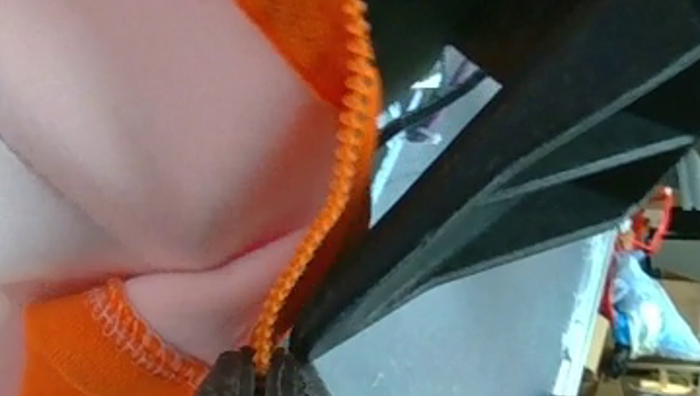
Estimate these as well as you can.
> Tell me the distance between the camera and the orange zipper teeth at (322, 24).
Somewhere near 12.2 cm.
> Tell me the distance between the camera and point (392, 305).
Somewhere near 14.3 cm.
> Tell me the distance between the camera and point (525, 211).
Somewhere near 15.8 cm.
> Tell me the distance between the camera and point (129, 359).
Somewhere near 15.1 cm.
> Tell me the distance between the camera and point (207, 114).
Somewhere near 13.5 cm.
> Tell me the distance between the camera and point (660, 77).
Somewhere near 11.7 cm.
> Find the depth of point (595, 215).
Roughly 16.4 cm.
